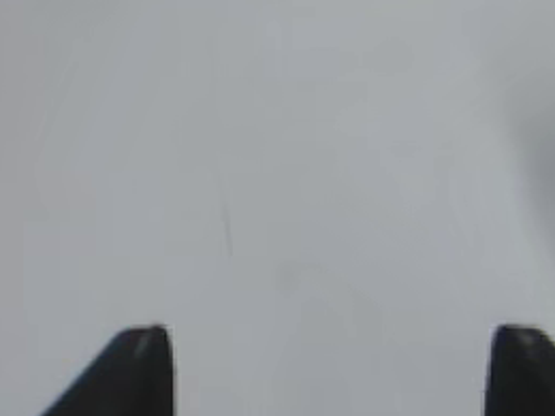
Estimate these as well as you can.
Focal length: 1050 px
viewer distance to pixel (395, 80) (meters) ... 0.570
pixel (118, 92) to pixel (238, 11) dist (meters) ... 0.095
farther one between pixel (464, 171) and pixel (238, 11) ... pixel (238, 11)
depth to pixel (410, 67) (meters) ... 0.576
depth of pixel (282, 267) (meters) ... 0.485
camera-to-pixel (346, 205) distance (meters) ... 0.508
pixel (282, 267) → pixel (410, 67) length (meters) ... 0.157
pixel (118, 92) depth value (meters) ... 0.579
